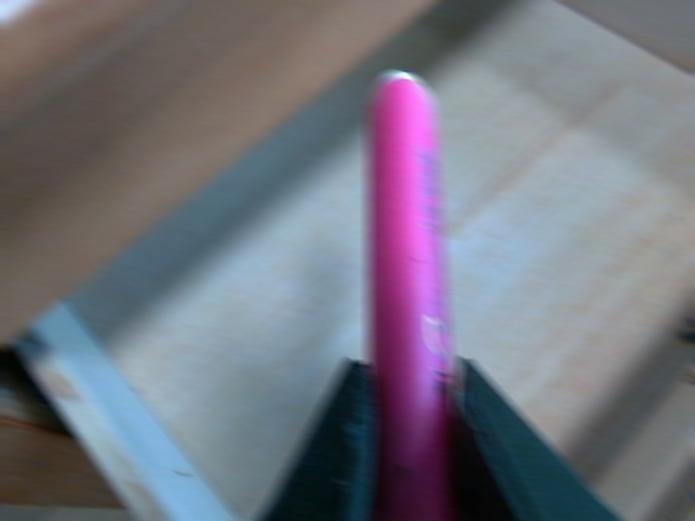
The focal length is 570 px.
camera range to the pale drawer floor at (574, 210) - 28.8 cm
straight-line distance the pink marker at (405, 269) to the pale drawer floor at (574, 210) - 21.1 cm
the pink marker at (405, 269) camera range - 10.7 cm
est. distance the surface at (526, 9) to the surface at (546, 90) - 6.4 cm
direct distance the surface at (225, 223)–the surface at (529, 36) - 21.2 cm
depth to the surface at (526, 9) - 35.0 cm
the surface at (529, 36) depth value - 34.2 cm
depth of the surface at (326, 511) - 6.7 cm
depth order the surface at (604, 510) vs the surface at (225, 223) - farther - The surface at (225, 223)
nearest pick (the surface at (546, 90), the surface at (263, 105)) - The surface at (263, 105)
